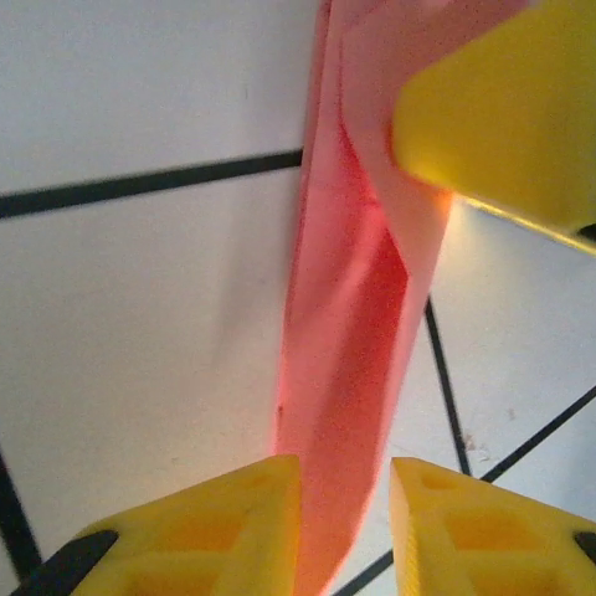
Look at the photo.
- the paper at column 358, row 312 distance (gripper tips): 4 centimetres.
